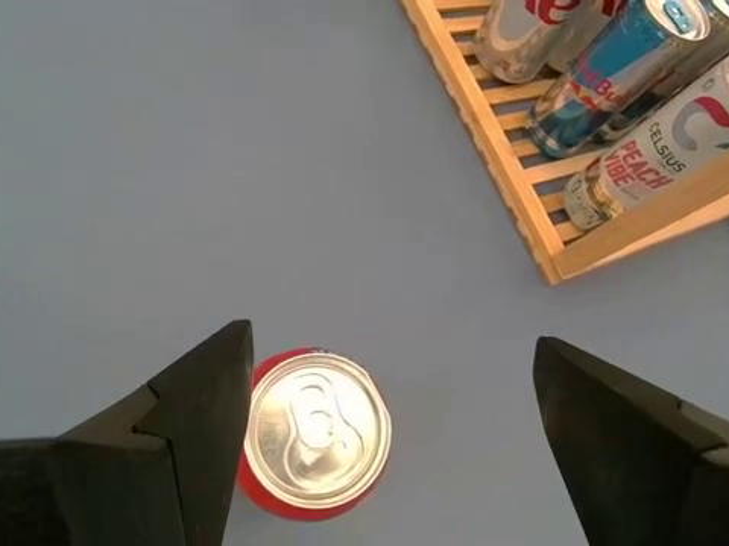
[INFO] the surface at (271, 279) depth from viewpoint: 31.7 cm.
[INFO] camera proximity the surface at (661, 433) vs the surface at (555, 487): The surface at (661, 433).
[INFO] lens-to-surface at (582, 370) distance: 9.5 cm.
[INFO] the surface at (183, 126) depth from viewpoint: 33.7 cm.
